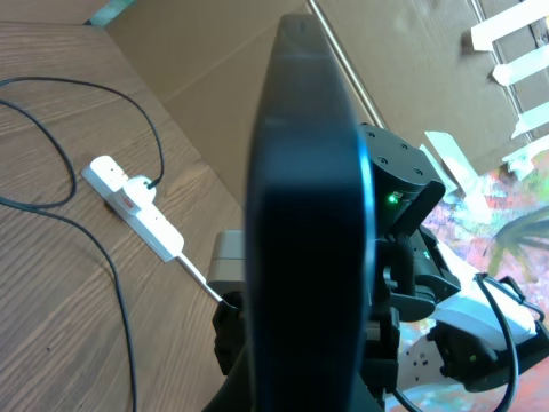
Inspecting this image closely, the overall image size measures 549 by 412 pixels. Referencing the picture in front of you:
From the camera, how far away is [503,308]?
1.186ft

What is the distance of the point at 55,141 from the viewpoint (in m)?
0.597

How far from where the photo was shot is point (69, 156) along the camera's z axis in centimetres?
60.8

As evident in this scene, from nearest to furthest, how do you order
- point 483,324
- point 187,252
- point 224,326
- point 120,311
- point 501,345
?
point 224,326
point 483,324
point 501,345
point 120,311
point 187,252

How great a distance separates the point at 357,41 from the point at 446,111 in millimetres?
283

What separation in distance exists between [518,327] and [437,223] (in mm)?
705

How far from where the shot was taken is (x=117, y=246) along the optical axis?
0.595 m

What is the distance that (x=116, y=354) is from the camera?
49.8cm

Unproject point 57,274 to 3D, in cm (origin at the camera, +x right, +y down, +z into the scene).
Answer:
(-27.2, 8.6, 48.8)

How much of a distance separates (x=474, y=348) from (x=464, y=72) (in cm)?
69.9

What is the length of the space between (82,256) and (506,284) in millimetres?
555

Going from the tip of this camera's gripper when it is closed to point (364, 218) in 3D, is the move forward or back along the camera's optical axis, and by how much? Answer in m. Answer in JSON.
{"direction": "back", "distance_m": 0.054}

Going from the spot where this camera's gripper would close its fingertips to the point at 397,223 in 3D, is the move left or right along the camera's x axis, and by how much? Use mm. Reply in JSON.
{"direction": "right", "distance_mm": 77}

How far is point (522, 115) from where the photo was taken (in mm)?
886

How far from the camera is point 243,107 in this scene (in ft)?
3.122

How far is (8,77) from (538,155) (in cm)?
114.7

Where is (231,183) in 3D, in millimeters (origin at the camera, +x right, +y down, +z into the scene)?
(-116, -61, 1039)

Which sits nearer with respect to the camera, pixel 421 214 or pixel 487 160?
pixel 421 214

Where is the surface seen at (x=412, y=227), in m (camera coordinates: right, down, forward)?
(0.096, 0.015, 0.252)

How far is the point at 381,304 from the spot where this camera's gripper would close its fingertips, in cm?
17.4

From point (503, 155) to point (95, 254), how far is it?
0.960 meters

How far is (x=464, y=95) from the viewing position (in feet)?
2.892

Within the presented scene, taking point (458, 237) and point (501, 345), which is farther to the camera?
point (458, 237)

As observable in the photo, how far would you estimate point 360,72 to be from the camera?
2.912 ft

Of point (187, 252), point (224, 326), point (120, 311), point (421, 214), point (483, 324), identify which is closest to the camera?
point (224, 326)

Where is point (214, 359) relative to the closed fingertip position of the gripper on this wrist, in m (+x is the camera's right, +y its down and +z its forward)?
(-0.109, 0.231, 0.552)

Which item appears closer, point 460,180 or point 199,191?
point 199,191
